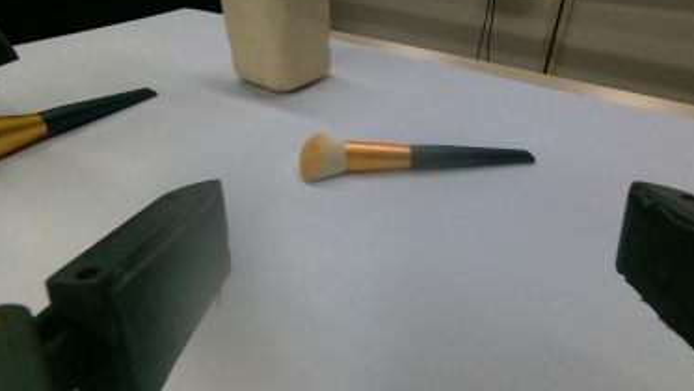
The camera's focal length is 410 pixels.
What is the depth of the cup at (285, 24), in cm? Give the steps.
Physical size ≈ 9.8 cm
Edges: (226, 28), (330, 22)
Apparent size = √((330 - 226)² + (28 - 22)²) = 104 px
Depth = focal length × physical size / apparent size = 410 × 9.8 / 104 = 38.6 cm
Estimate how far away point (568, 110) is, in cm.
38.7
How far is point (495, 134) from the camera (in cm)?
34.3
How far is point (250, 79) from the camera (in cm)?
40.4
